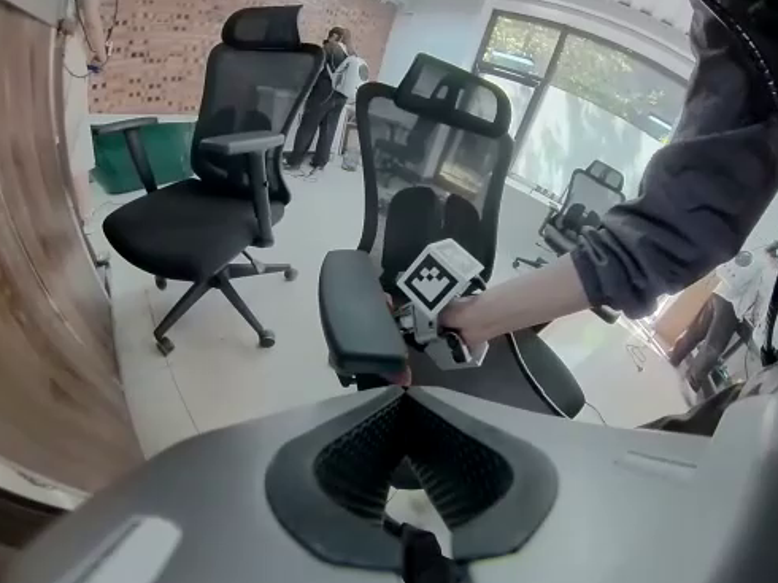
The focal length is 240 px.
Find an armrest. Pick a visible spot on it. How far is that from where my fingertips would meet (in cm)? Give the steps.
Where the fingertips would meet: pixel (421, 379), depth ~ 11.0 cm
Armrest: pixel (358, 315), depth ~ 25.9 cm
Ahead = object depth - fingertip depth = 25.9 - 11.0 = 14.9 cm
Right of the fingertips ~ -6.0 cm
Down from the fingertips ~ -0.2 cm
Distance = sqrt(ahead**2 + right**2 + down**2) = sqrt(14.9**2 + (-6.0)**2 + (-0.2)**2) = 16.1 cm
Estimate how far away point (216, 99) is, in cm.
63.9
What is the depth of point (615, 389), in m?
1.13
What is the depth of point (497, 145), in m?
0.70
